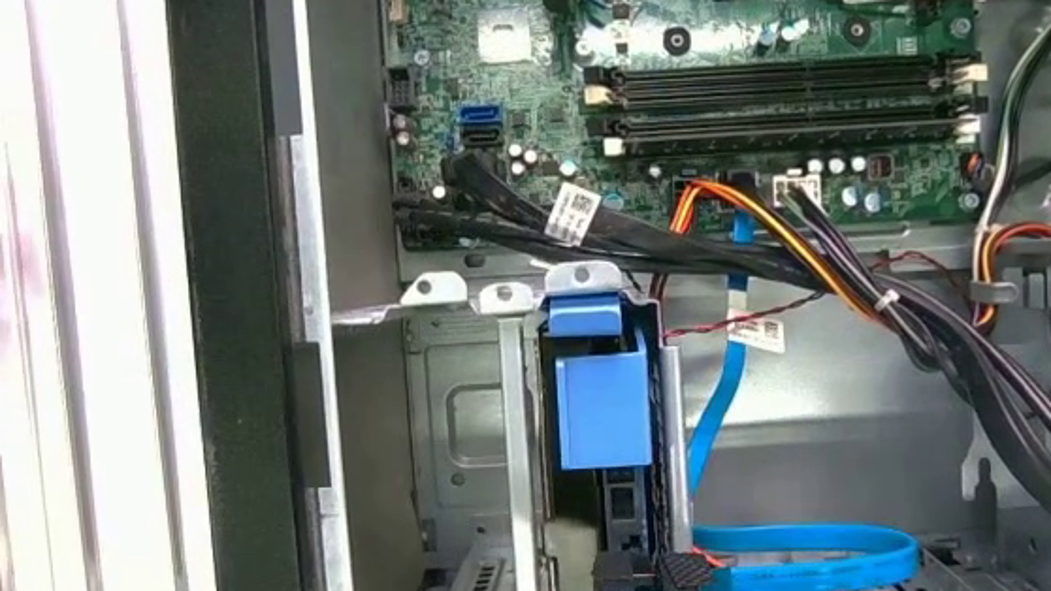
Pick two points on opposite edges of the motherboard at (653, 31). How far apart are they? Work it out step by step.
True span ≈ 24.1 cm
Endpoints: (387, 31), (974, 31)
Apparent span = 974 - 387 = 587 px
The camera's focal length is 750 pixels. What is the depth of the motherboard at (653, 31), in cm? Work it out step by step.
Depth = focal length × true span / apparent span = 750 × 24.1 / 587 = 30.8 cm
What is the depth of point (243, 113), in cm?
15.2
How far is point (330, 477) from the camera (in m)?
0.16
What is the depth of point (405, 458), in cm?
31.0
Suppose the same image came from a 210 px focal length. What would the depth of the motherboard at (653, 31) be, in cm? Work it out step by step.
Depth = focal length × true span / apparent span = 210 × 24.1 / 587 = 8.6 cm
